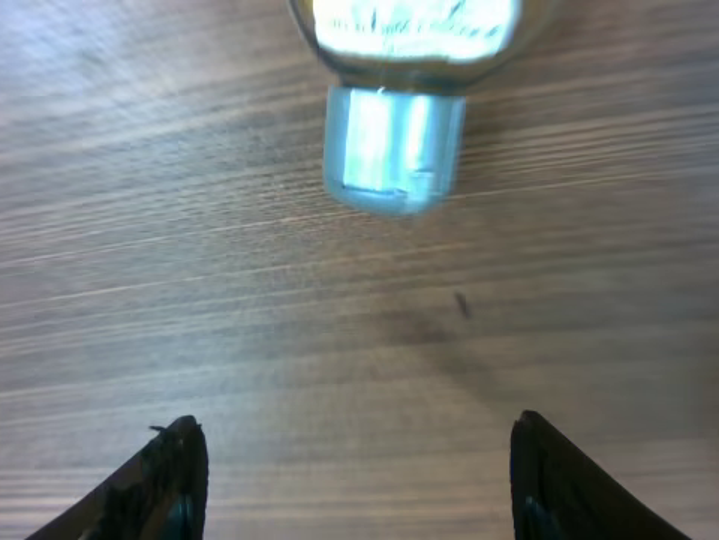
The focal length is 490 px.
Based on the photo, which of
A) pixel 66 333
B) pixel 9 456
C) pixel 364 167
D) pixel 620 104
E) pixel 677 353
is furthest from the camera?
pixel 9 456

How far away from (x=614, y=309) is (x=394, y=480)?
10.0 centimetres

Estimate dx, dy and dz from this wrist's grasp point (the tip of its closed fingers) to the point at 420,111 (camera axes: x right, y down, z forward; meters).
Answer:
(0.012, -0.068, 0.009)

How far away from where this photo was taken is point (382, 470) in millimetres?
181

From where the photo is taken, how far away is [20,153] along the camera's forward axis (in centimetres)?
15.2

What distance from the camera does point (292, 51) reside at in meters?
0.13

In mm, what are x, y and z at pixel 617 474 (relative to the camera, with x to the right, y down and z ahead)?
(93, 73, 171)

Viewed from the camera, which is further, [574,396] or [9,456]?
[9,456]

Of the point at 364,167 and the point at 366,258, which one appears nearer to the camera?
the point at 364,167

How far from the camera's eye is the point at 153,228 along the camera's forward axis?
0.513ft

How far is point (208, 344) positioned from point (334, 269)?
2.11 inches

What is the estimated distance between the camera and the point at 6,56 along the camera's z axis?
142mm

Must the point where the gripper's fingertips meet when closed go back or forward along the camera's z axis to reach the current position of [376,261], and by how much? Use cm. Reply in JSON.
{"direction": "forward", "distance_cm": 5.7}

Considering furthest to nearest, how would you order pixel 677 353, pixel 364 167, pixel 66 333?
pixel 66 333 → pixel 677 353 → pixel 364 167

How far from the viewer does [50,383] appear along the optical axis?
184 millimetres

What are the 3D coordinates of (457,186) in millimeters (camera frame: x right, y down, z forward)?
(28, -24, 141)

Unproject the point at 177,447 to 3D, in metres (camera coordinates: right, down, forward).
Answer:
(-0.028, 0.027, 0.074)

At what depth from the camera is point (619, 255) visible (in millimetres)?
143

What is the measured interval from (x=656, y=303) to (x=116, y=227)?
0.17m

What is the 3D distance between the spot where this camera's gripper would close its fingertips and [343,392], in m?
0.08

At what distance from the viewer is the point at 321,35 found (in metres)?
0.09

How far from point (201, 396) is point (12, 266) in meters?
0.08

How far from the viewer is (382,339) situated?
16.1 centimetres

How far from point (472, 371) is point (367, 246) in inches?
2.18

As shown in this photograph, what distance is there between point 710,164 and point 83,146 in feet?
0.60

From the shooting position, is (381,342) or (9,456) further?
(9,456)

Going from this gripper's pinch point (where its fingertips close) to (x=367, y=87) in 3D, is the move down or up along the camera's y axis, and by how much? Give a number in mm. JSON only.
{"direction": "up", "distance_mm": 72}
